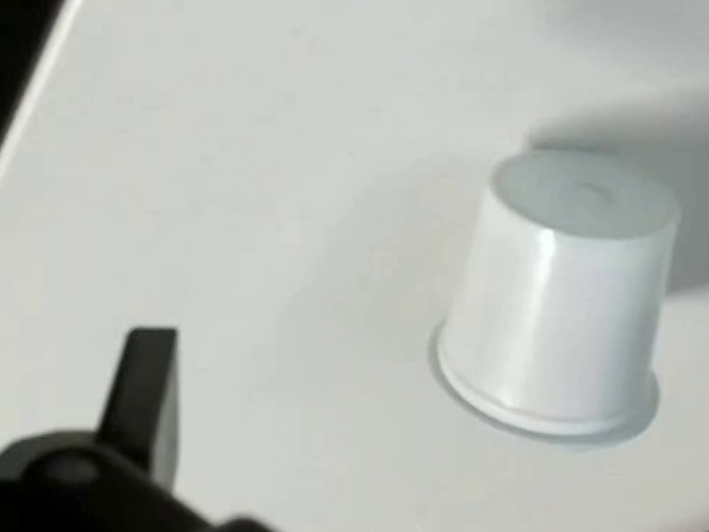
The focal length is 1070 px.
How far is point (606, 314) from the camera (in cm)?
20.3
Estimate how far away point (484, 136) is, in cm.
22.6
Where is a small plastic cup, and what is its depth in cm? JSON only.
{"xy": [556, 322], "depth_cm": 20.5}
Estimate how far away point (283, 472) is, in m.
0.304
